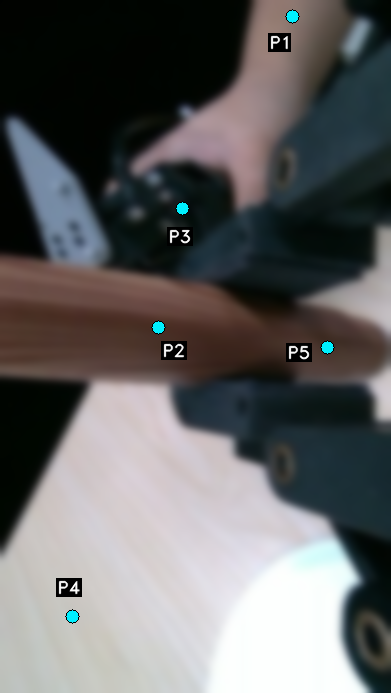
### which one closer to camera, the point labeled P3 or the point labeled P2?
The point labeled P2

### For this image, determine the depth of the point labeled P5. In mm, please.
110 mm

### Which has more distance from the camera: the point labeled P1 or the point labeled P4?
The point labeled P4

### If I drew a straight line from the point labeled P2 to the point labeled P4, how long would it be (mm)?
417 mm

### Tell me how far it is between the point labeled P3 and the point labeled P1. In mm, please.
150 mm

